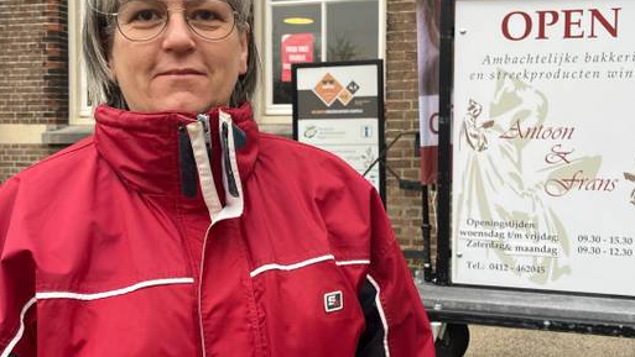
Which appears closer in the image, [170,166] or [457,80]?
[170,166]

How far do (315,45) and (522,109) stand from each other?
3.58 metres

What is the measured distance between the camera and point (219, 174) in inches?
50.8

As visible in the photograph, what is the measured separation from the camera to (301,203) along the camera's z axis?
140 centimetres

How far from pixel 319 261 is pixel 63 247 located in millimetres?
446

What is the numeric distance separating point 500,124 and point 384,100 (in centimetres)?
214

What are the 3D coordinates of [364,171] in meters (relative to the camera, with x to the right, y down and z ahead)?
(0.33, -0.05, 5.00)

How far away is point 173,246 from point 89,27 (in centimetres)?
51

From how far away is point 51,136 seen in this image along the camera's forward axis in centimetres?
719

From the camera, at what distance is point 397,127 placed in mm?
5877

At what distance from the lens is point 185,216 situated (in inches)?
50.4

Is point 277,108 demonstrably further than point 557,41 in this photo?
Yes

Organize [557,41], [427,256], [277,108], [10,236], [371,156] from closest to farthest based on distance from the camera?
1. [10,236]
2. [557,41]
3. [427,256]
4. [371,156]
5. [277,108]

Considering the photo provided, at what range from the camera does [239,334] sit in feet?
3.96

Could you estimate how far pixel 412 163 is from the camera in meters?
5.88

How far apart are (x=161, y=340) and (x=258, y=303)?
17cm

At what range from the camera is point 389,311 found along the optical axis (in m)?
1.48

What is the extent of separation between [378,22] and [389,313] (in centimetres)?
507

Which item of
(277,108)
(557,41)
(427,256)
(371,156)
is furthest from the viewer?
(277,108)

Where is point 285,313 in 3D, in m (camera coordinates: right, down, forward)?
(-0.06, 0.24, 1.26)

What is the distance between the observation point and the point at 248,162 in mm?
1380

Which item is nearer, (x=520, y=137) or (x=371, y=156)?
(x=520, y=137)

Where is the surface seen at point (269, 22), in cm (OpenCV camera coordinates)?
(-45, -145, 662)
